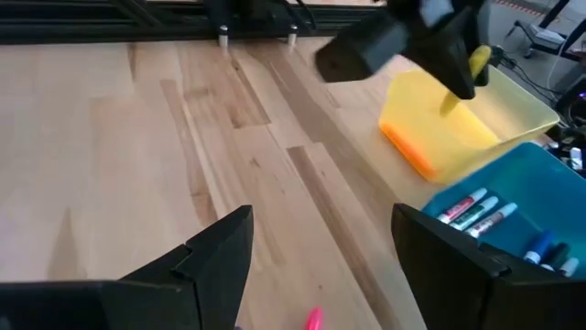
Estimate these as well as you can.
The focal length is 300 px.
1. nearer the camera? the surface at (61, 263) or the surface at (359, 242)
The surface at (61, 263)
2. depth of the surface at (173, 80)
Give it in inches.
13.7 inches
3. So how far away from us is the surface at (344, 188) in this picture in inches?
11.8 inches
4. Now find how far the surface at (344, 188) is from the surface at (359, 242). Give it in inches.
2.3 inches
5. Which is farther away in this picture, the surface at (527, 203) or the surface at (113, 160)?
The surface at (527, 203)
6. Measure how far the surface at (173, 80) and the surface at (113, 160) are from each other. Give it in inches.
5.1 inches
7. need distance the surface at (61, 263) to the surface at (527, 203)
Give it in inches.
17.0 inches
